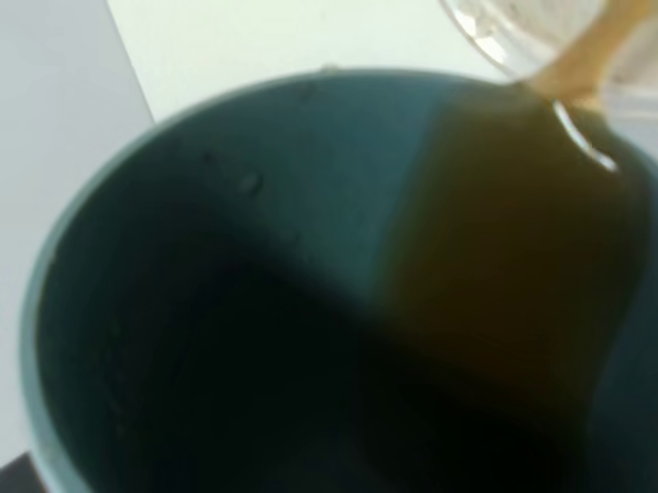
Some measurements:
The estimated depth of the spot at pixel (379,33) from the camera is 22.4 centimetres.
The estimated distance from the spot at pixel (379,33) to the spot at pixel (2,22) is 23.9 centimetres.
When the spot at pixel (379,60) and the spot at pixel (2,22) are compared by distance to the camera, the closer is the spot at pixel (379,60).
